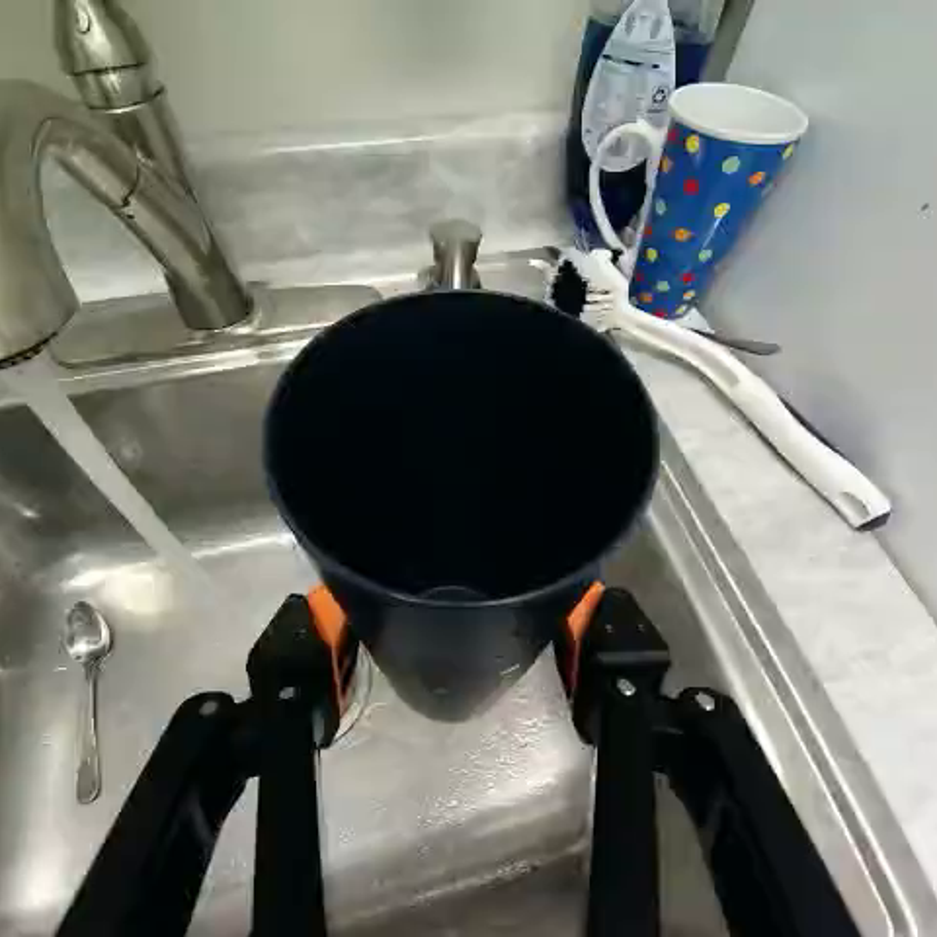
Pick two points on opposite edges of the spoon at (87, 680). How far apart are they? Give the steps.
Actual span ~ 17.2 cm
Edge pixels: (87, 602), (87, 803)
Span in the image = 803 - 602 = 201 px
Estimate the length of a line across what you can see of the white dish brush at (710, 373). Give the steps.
Actual span ~ 27.4 cm
Edge pixels: (561, 263), (889, 505)
Span in the image = sqrt((889 - 561)**2 + (505 - 263)**2) = 408 px
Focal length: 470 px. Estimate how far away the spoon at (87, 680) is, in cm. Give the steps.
Distance from the camera = focal length * actual span / span in the image = 470 * 17.2 / 201 = 40.2 cm
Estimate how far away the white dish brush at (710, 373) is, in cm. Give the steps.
Distance from the camera = focal length * actual span / span in the image = 470 * 27.4 / 408 = 31.6 cm
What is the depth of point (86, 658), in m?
0.432
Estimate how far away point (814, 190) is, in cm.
30.3
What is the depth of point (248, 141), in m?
0.363
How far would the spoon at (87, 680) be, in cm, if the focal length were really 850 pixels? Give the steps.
Distance from the camera = focal length * actual span / span in the image = 850 * 17.2 / 201 = 72.7 cm
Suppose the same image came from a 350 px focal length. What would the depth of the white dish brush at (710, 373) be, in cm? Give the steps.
Distance from the camera = focal length * actual span / span in the image = 350 * 27.4 / 408 = 23.5 cm
